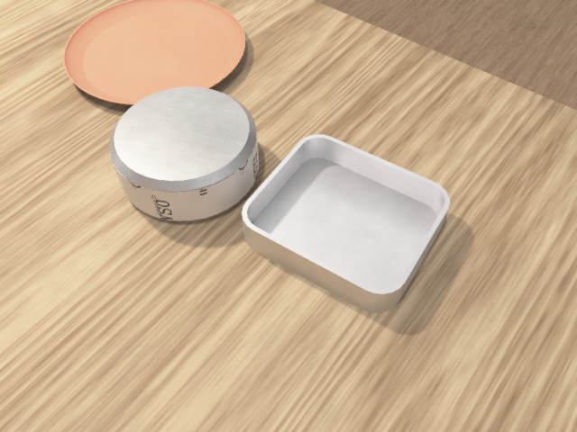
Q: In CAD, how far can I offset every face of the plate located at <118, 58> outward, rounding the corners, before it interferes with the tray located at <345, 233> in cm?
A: 8.7
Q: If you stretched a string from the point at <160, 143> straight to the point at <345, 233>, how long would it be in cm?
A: 11.6
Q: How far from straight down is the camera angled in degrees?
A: 37
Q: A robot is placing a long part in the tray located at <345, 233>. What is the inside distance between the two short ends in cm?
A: 9.0
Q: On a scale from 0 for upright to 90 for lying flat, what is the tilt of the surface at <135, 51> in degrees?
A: 90
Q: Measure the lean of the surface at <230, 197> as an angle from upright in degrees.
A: 0
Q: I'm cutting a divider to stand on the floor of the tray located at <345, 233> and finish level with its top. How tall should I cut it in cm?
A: 1.8
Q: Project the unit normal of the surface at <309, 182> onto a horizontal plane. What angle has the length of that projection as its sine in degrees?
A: 0
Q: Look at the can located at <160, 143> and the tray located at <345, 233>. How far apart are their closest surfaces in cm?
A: 1.1
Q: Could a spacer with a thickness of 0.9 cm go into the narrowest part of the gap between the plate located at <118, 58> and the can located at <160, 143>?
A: yep
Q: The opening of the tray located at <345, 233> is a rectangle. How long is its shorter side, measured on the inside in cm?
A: 7.7
